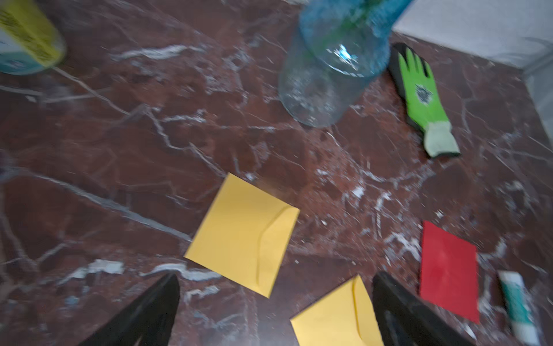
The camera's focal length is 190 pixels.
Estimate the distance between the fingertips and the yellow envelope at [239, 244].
16.0 cm
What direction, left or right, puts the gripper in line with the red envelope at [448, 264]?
right
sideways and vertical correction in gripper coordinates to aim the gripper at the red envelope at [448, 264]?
right by 27.5 cm, down by 17.3 cm
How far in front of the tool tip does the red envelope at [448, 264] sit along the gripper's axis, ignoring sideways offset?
15.0 cm
